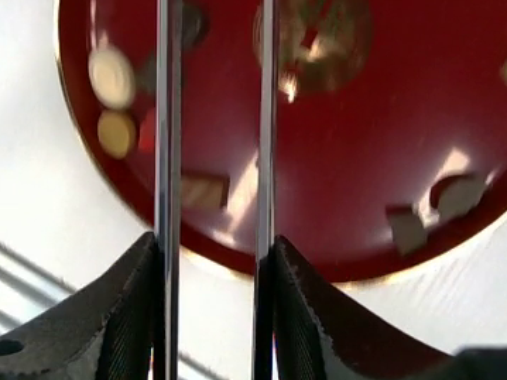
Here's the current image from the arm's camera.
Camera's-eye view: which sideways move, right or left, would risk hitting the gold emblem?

right

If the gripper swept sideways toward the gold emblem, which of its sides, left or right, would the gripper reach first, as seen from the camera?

left

